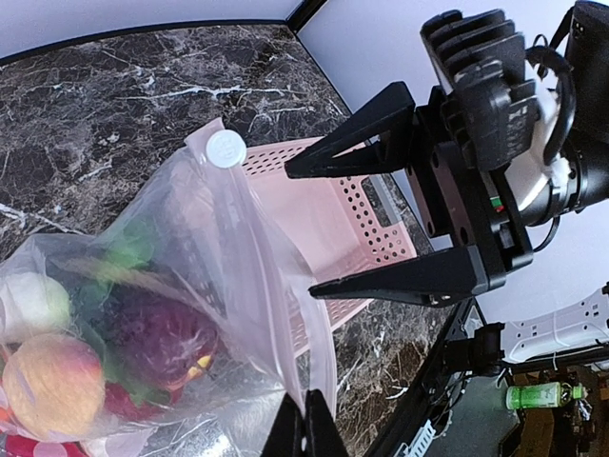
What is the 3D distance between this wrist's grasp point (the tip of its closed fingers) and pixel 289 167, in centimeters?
12.2

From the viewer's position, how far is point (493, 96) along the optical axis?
6.3 centimetres

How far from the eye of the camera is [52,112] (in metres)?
0.292

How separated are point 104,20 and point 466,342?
78.8 cm

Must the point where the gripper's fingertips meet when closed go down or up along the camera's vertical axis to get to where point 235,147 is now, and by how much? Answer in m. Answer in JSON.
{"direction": "up", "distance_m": 0.088}

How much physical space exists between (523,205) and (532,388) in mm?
822

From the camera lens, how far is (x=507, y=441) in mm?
624

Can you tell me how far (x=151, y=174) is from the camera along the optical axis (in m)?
0.348

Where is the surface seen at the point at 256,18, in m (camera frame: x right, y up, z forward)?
(-0.083, 0.440, 0.580)

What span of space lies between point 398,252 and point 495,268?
1.156 ft

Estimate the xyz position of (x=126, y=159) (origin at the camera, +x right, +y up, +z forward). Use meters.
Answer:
(-0.195, 0.081, 0.335)

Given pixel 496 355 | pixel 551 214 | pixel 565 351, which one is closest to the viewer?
pixel 551 214

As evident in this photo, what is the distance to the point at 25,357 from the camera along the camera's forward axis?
0.510 feet

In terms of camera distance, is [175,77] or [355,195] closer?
[175,77]

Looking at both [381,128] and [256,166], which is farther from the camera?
[256,166]

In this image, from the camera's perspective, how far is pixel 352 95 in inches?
26.85

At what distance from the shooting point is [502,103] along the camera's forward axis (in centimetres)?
6.3

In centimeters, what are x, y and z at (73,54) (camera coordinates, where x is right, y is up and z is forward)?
(-29.7, 23.4, 32.2)

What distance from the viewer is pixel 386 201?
0.454 m

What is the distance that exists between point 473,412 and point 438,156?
684 millimetres

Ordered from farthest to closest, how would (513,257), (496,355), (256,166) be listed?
1. (496,355)
2. (256,166)
3. (513,257)

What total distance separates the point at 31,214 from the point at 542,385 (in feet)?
3.420

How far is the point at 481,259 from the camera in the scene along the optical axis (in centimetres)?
11.9

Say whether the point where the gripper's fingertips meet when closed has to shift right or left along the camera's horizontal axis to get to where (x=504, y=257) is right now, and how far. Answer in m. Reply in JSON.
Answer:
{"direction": "right", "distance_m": 0.088}

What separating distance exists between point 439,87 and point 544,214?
8.8 cm

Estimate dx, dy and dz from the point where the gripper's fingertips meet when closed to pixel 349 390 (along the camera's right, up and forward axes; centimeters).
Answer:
(7.1, -16.8, 31.8)

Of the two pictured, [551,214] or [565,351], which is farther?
[565,351]
